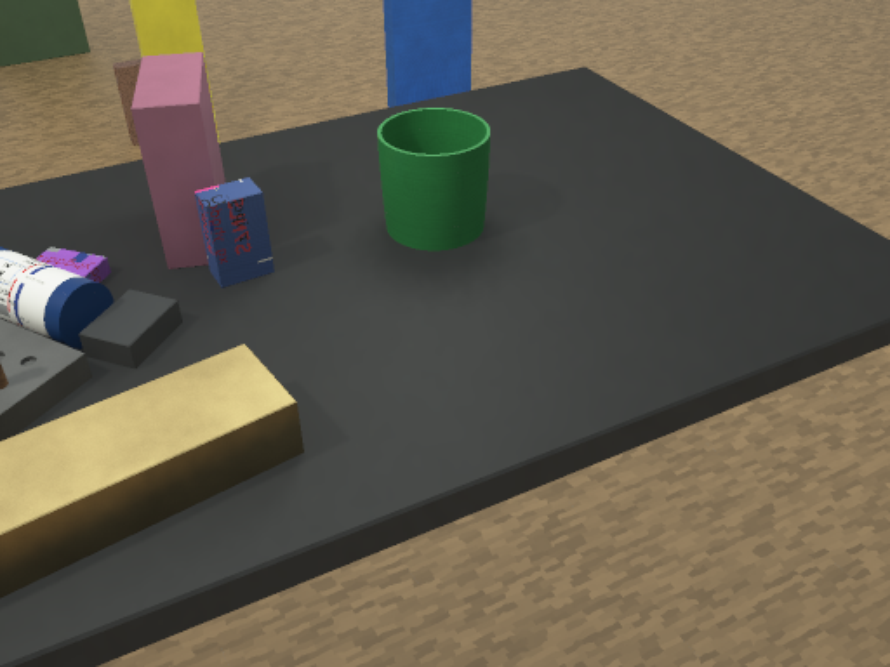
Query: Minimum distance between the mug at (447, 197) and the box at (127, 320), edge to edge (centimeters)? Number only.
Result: 19.6
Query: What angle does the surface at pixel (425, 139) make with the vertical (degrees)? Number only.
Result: 2
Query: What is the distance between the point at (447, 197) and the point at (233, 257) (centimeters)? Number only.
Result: 18.0
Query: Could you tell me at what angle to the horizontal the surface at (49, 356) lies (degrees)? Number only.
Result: 0
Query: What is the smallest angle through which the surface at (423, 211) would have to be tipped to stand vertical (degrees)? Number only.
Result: 3
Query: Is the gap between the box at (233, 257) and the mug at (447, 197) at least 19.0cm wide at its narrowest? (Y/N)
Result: N
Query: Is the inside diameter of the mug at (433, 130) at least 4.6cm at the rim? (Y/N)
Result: Y
